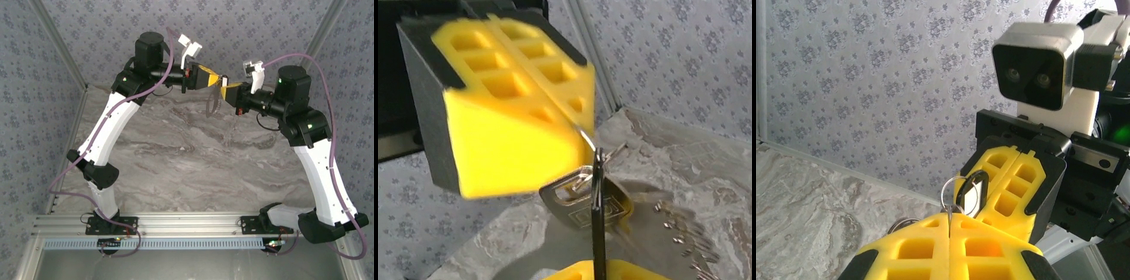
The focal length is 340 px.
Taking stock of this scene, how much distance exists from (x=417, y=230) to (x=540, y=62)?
2.684ft

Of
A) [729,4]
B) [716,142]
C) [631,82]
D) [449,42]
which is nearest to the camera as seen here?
[449,42]

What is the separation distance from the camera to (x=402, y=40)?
4.30 inches

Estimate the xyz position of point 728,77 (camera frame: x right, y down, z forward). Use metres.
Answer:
(0.330, -0.127, 0.653)

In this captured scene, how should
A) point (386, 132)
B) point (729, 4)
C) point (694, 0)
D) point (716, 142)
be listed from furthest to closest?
point (716, 142), point (694, 0), point (729, 4), point (386, 132)

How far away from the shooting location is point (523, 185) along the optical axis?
0.10 m

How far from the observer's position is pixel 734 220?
1.896 ft

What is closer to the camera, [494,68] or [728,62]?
[494,68]

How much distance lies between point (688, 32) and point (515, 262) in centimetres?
59.8

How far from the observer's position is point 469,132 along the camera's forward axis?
0.304 feet

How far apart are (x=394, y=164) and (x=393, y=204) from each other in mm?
93

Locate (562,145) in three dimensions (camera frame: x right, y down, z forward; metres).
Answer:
(-0.001, 0.002, 0.090)

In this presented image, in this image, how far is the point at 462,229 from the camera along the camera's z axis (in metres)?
0.88

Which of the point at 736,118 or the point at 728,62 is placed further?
the point at 736,118

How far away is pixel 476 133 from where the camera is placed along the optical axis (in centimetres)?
9.2

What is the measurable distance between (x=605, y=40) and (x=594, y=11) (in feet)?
0.27

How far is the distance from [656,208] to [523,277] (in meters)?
0.30

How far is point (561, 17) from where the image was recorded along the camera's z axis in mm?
875

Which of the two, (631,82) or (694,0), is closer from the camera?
(694,0)

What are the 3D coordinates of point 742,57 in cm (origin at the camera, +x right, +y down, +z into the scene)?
(33.0, -15.4, 60.1)

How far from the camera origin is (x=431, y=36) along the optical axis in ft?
0.35

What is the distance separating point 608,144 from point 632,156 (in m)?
0.09

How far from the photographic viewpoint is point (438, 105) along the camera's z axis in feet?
0.32
